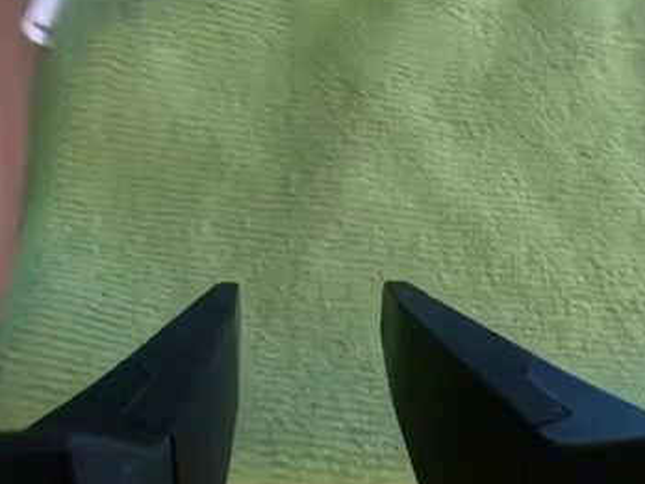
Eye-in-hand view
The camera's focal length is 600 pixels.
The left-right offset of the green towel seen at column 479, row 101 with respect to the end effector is 4.8 cm to the right.
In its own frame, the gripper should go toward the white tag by 6.8 cm to the left and 4.9 cm up.
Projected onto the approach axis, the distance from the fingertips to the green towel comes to 6.4 cm.
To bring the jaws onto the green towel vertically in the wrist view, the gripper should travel 2.5 cm up.
